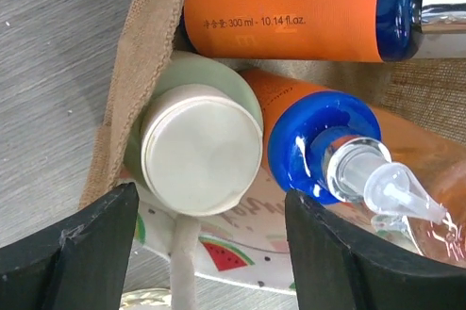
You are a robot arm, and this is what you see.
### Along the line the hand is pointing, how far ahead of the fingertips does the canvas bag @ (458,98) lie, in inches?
3.6 in

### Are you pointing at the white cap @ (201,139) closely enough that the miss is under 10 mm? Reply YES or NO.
NO

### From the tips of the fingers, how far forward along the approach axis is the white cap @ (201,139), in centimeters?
0.6 cm

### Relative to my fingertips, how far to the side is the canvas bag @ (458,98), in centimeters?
15.6 cm right

